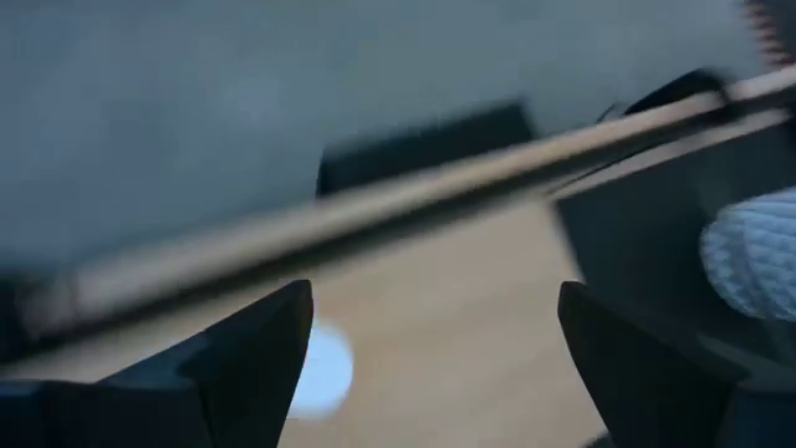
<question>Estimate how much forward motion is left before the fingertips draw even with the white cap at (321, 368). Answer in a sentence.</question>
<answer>The along-axis distance from the fingertips to the white cap at (321, 368) works out to 3.1 in.</answer>
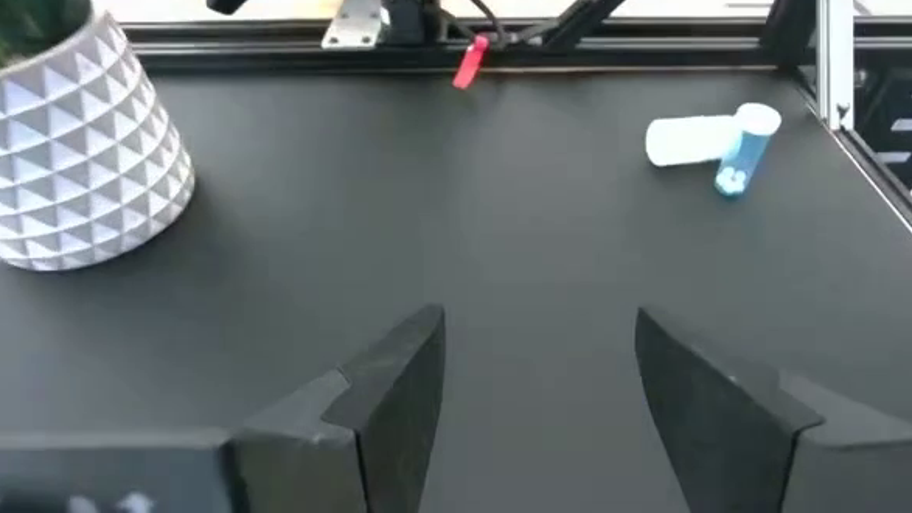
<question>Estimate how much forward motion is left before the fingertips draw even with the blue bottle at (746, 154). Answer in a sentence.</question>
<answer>The along-axis distance from the fingertips to the blue bottle at (746, 154) works out to 9.5 in.</answer>
